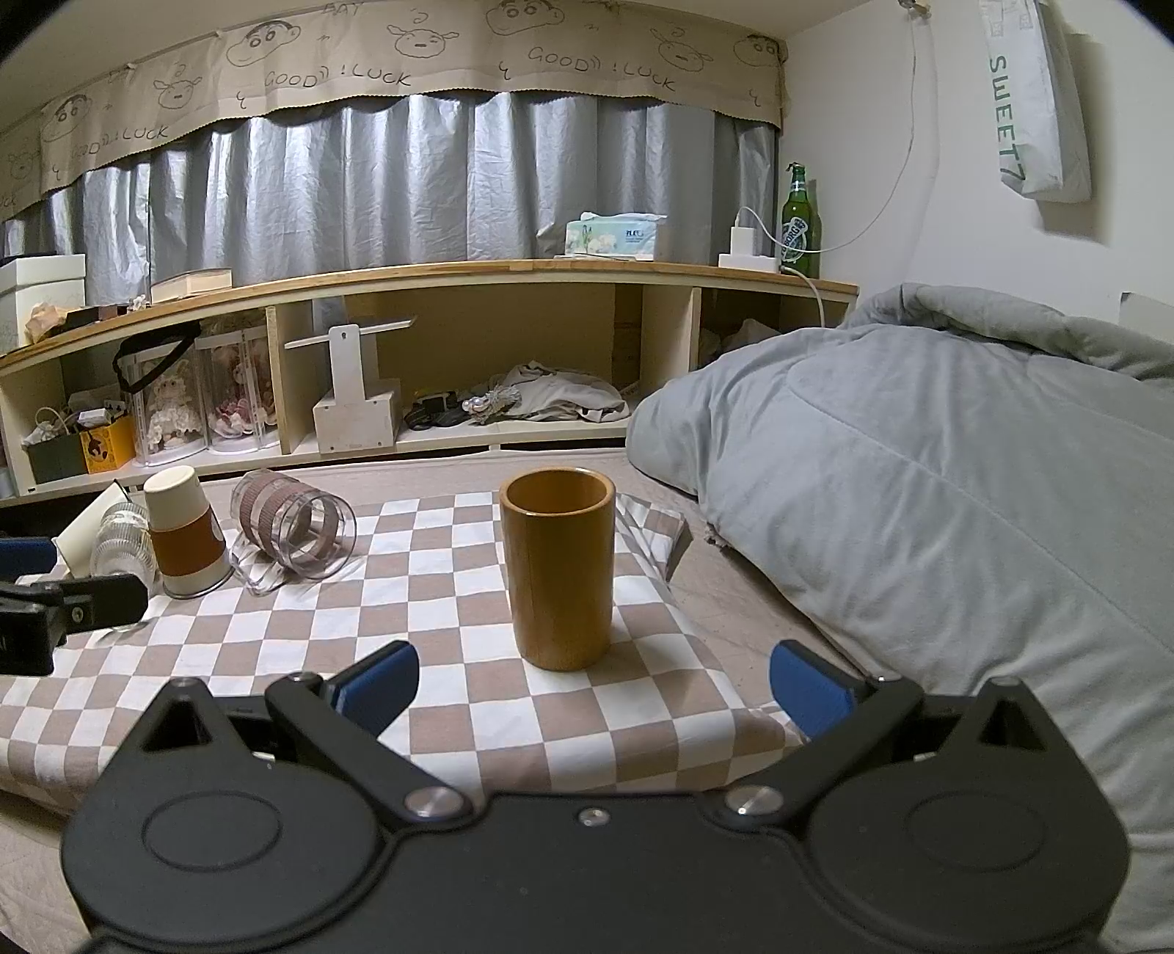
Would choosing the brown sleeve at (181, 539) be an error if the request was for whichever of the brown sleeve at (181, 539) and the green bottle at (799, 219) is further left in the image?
No
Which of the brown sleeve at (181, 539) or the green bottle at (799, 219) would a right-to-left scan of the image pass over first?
The green bottle
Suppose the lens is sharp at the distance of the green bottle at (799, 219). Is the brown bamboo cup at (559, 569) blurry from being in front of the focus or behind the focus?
In front of the focus
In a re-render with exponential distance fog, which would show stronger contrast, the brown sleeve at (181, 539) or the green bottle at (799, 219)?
The brown sleeve
